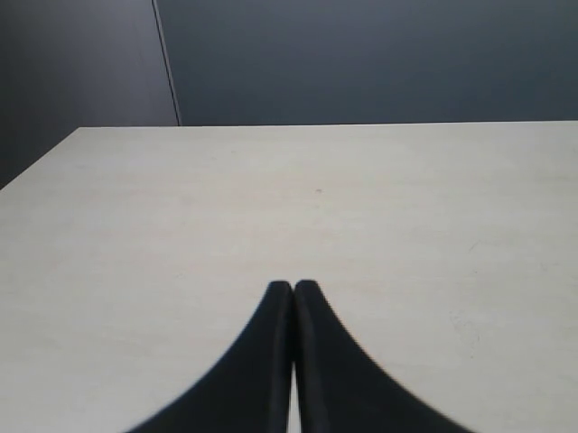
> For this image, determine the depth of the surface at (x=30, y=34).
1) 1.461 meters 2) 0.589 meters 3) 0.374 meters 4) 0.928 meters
4) 0.928 meters
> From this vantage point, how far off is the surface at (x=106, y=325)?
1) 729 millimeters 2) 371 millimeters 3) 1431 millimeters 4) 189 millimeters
2) 371 millimeters
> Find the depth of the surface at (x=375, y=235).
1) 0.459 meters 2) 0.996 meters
1) 0.459 meters
